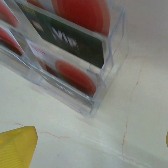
**Question:** is it lined up with the cards at column 70, row 42 within 4 cm or not
**Answer:** no

**Question:** After a 10 cm push forward along its pointing axis, is the end effector still shy of the cards at column 70, row 42?
**Answer:** no

